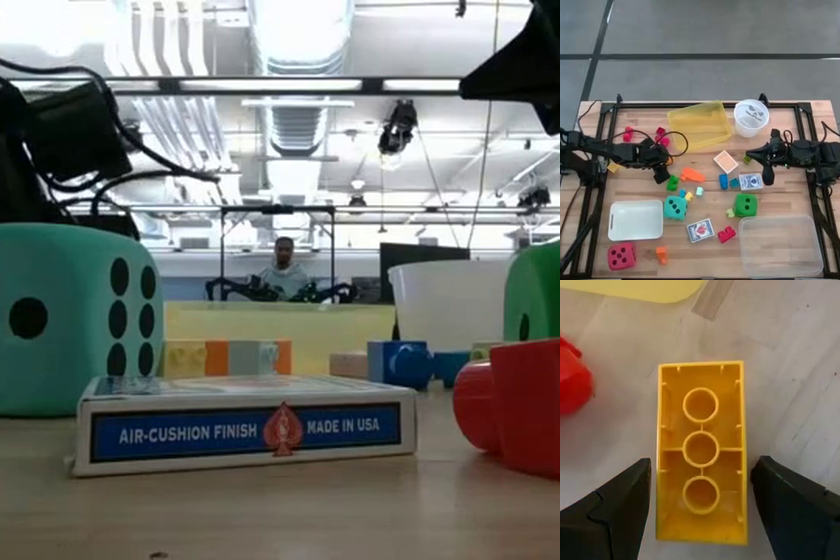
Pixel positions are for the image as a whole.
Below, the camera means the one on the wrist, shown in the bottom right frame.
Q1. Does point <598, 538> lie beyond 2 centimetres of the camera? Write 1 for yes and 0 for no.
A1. 1

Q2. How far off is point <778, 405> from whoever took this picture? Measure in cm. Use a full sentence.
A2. The distance from the camera to point <778, 405> is 11.1 centimetres.

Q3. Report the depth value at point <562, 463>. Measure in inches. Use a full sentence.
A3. Measured from the camera, point <562, 463> is 4.5 inches away.

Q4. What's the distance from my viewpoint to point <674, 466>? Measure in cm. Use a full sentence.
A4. From the lens, point <674, 466> is about 9.5 centimetres away.

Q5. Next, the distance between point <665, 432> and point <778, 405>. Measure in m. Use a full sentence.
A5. Measured point to point, point <665, 432> and point <778, 405> are 0.050 metres apart.

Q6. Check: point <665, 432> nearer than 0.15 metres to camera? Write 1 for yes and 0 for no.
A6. 1

